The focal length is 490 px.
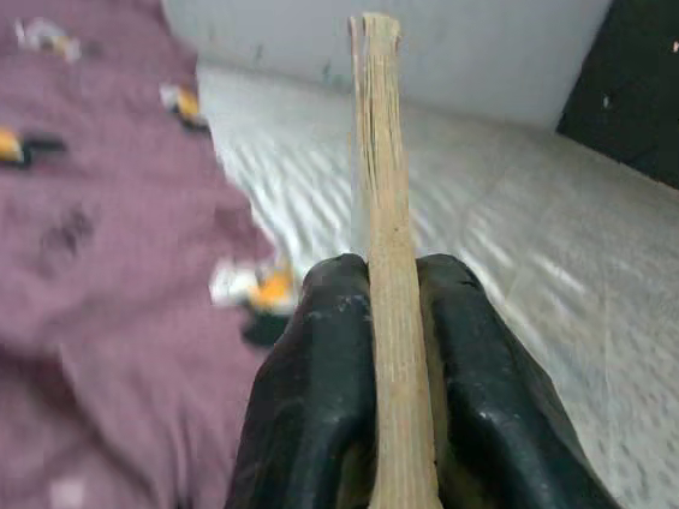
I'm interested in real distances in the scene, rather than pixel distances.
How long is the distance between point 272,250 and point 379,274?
1.129ft

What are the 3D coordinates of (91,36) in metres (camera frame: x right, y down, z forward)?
(-0.436, -0.384, 0.869)

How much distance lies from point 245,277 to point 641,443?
0.301 meters

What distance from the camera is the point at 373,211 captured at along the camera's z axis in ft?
0.322

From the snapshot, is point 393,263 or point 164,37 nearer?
point 393,263

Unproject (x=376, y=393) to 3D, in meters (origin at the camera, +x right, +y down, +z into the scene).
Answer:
(0.005, 0.020, 0.069)

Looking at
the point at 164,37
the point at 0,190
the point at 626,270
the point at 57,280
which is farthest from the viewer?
the point at 164,37

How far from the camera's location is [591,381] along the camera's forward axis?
0.389 m

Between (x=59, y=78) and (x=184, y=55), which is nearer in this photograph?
(x=59, y=78)

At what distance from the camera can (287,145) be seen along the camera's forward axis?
2.383ft

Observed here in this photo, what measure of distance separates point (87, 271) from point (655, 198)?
117.4cm

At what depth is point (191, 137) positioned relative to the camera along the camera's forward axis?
24.56 inches

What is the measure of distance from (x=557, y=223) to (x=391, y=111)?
686 mm

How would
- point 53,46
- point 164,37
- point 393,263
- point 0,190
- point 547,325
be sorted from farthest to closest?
point 164,37
point 53,46
point 547,325
point 0,190
point 393,263

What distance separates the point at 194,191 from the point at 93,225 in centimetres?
11.0

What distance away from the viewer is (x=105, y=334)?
0.273 meters

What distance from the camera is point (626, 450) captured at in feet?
1.066

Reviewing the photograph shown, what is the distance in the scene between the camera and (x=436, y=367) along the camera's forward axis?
66mm

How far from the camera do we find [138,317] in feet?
0.965

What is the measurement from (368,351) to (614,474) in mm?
315

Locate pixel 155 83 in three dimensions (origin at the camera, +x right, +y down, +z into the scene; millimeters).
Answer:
(-265, -247, 711)

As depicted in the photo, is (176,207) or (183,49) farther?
(183,49)

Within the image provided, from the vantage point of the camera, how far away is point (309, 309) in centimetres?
7.4
